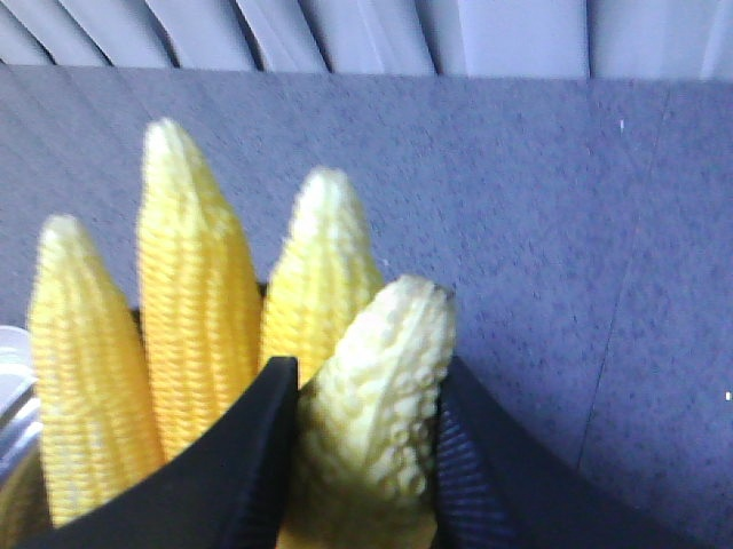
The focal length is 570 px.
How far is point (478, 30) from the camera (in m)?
0.472
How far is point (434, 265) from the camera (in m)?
0.399
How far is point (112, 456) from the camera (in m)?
0.228
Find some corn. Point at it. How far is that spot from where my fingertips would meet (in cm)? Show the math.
Where the fingertips would meet: at (367, 400), depth ≈ 12.0 cm
Corn: at (199, 294), depth ≈ 20.6 cm
Forward = object depth - fingertip depth = 20.6 - 12.0 = 8.6 cm
Right of the fingertips ≈ -6.0 cm
Down from the fingertips ≈ -1.7 cm
Straight-line distance = √(forward² + right² + down²) = √(8.6² + (-6.0)² + (-1.7)²) = 10.6 cm
